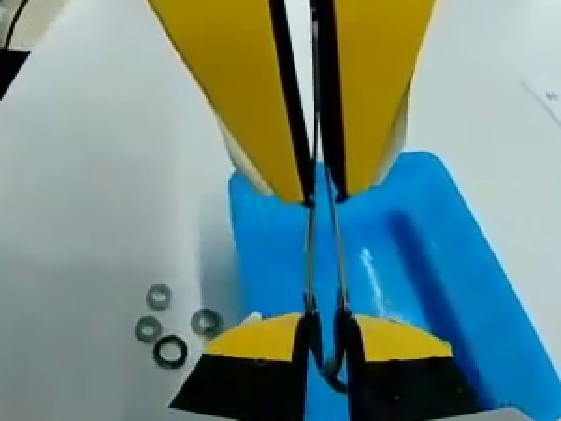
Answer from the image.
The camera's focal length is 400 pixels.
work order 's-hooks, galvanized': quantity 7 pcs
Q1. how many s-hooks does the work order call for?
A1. the work order calls for 7 pcs.

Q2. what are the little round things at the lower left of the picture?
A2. small metal-looking rings, like washers

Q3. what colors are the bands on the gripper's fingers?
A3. yellow and black

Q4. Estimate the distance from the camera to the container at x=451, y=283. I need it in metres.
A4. Roughly 0.206 m

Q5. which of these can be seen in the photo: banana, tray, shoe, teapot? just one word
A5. tray

